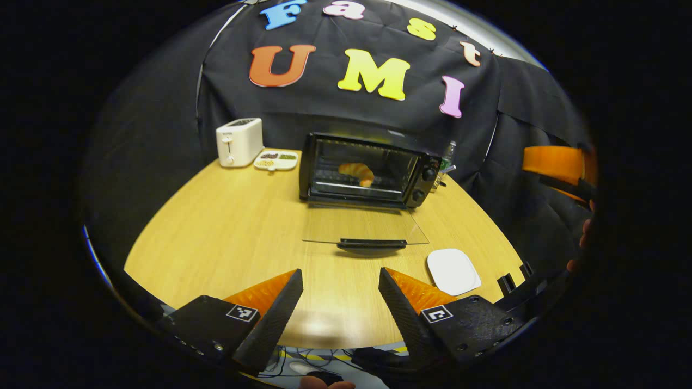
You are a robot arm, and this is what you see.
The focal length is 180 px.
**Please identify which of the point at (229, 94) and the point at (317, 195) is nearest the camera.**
point at (317, 195)

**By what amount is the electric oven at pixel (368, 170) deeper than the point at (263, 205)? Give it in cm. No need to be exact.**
6

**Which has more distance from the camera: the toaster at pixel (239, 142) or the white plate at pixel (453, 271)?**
toaster

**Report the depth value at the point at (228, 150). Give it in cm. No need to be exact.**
44

